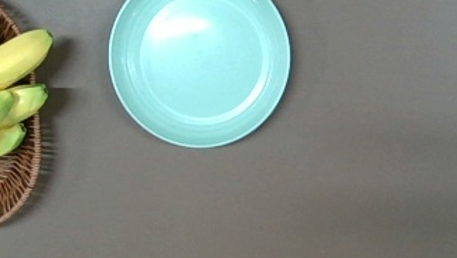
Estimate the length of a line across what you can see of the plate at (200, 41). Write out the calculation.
Physical size: about 19.7 cm
Edges: (109, 55), (289, 55)
Apparent size = 289 - 109 = 180 px
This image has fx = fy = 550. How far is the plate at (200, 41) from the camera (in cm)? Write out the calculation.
Depth = focal length * physical size / apparent size = 550 * 19.7 / 180 = 60.2 cm
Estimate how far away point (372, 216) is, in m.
0.642
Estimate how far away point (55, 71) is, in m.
0.628
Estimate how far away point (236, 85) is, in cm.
61.7
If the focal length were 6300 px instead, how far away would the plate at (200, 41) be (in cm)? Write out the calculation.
Depth = focal length * physical size / apparent size = 6300 * 19.7 / 180 = 689.5 cm
